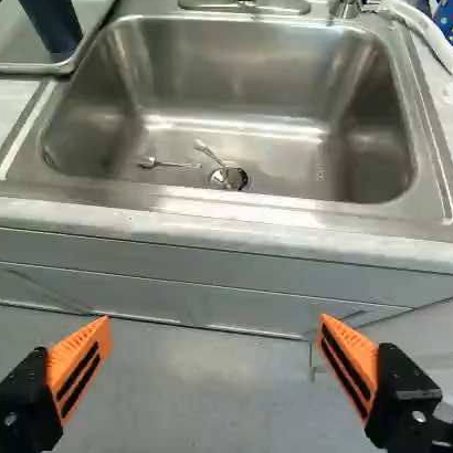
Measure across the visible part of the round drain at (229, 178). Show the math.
Physical size ≈ 8.8 cm
Endpoints: (208, 178), (249, 178)
Size in pixels = 249 − 208 = 41 px
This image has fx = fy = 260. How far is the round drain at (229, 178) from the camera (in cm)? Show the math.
Distance from the camera = focal length × physical size / size in pixels = 260 × 8.8 / 41 = 55.8 cm
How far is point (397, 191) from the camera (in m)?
0.369
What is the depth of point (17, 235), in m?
0.378
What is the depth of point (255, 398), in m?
0.978
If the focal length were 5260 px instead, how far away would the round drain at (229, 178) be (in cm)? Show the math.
Distance from the camera = focal length × physical size / size in pixels = 5260 × 8.8 / 41 = 1129.0 cm
